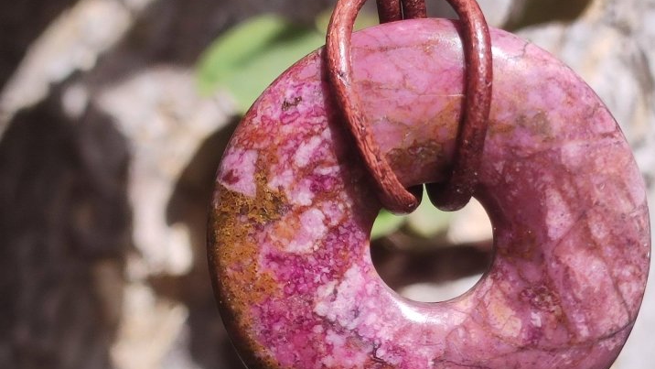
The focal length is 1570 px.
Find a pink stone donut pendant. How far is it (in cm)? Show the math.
Pixel: (393, 336)
Edges: (212, 266), (647, 227)
Size in pixels = sqrt((647 - 212)^2 + (266 - 227)^2) = 437 px
Actual size ≈ 4.0 cm
Distance from the camera = focal length * actual size / size in pixels = 1570 * 4.0 / 437 = 14.4 cm
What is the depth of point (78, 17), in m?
0.196
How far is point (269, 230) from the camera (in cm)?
14.3
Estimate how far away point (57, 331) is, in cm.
20.0
